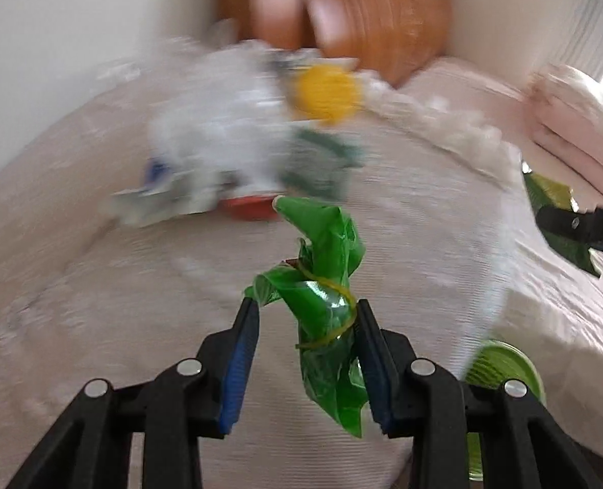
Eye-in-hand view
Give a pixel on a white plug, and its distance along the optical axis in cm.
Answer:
Not in view
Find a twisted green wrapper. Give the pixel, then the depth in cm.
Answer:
(325, 301), 11 cm
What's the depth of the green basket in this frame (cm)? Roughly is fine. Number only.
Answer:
50
